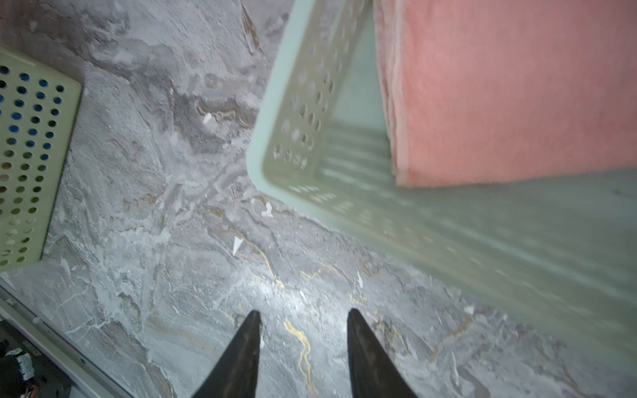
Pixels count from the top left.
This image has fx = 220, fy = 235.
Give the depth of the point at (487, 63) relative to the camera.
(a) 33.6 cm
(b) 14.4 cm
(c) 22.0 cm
b
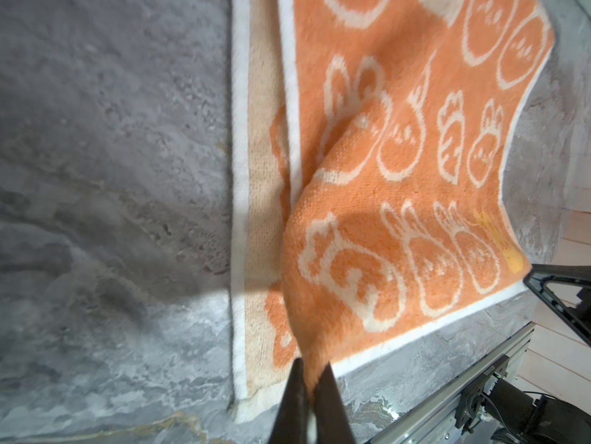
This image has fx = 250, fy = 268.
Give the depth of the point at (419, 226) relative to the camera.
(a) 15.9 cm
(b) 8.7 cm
a
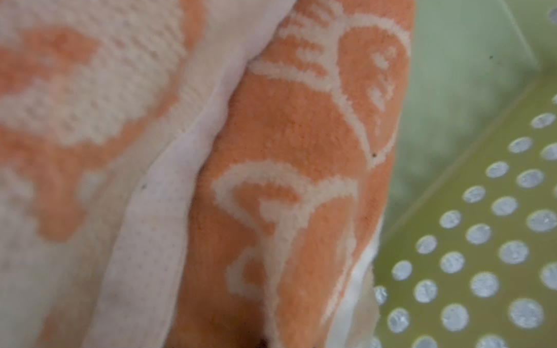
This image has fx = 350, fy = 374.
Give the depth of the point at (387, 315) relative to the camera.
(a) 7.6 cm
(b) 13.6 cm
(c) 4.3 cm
b
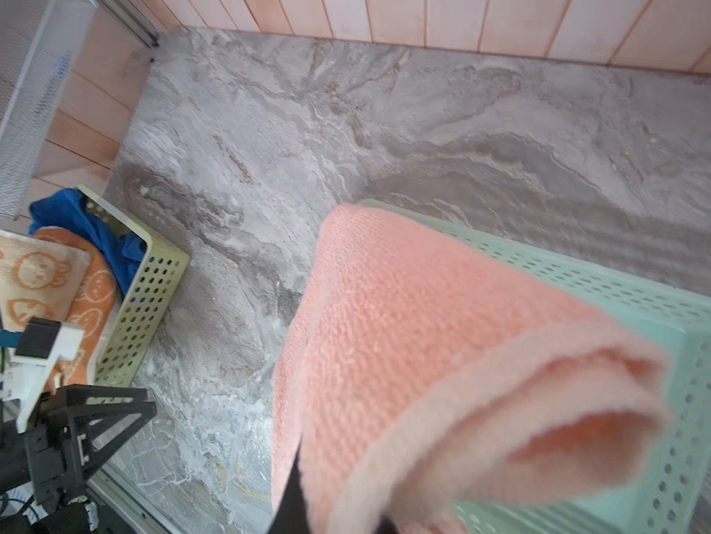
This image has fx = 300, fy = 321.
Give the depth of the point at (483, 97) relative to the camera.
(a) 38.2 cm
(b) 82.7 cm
a
